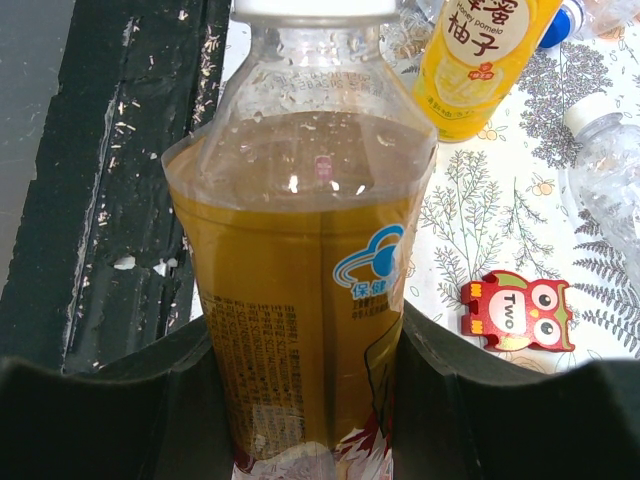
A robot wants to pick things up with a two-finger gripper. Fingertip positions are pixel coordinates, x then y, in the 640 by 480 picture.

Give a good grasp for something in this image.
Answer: [[508, 261], [513, 369]]

